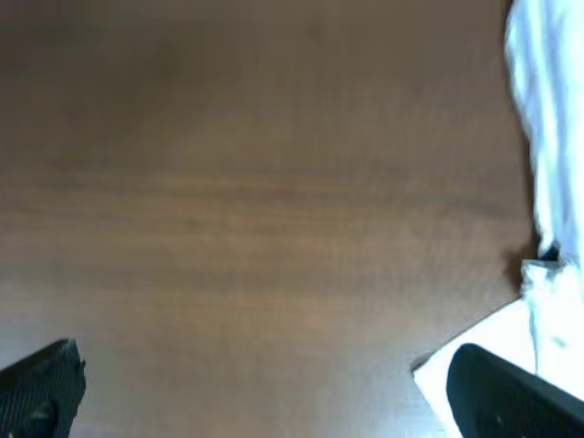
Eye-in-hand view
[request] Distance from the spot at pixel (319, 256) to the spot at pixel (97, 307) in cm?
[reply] 18.5
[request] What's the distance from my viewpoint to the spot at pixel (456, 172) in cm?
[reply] 31.8
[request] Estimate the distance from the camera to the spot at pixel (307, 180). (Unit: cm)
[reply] 32.0
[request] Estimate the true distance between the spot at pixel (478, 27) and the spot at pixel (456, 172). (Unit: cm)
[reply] 12.3
